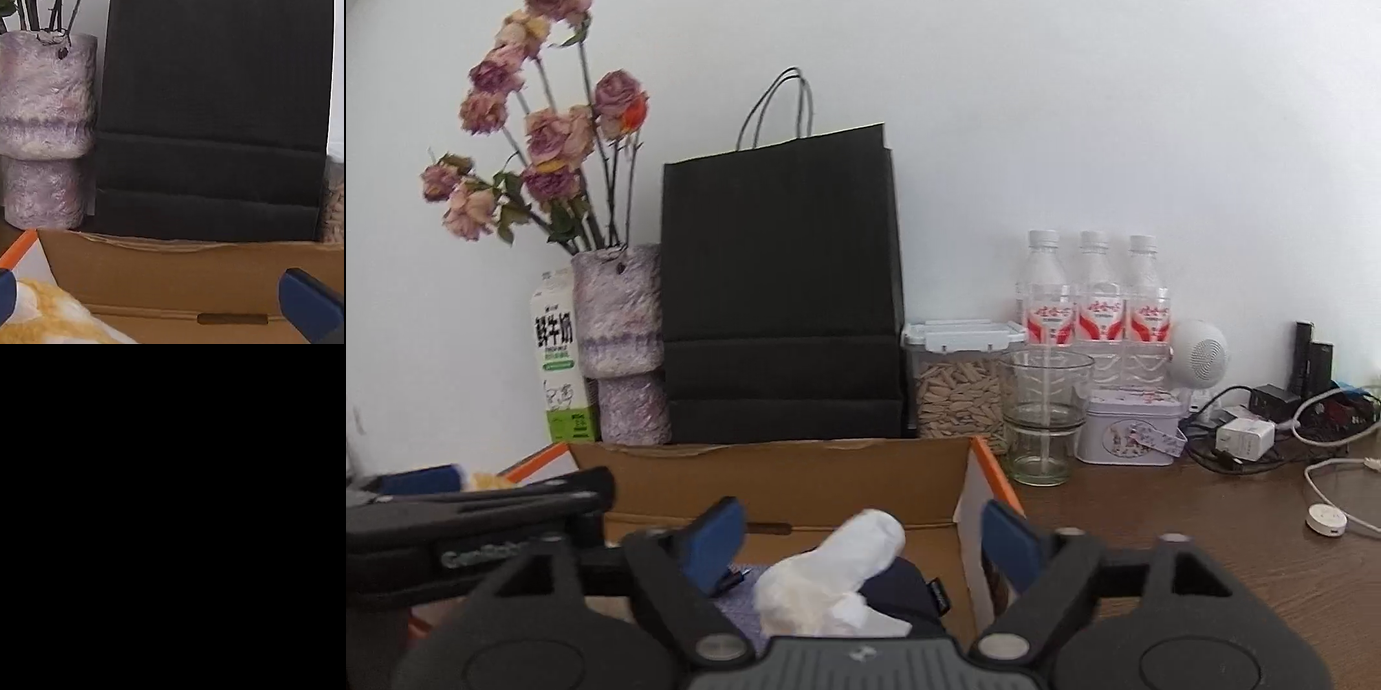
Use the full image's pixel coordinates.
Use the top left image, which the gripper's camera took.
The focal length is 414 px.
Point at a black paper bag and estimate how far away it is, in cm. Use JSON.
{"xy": [216, 98], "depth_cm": 43.4}
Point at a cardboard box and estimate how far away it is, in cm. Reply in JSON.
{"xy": [224, 262], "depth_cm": 30.7}
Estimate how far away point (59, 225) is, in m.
0.49
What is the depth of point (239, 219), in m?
0.45
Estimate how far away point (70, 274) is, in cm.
31.7
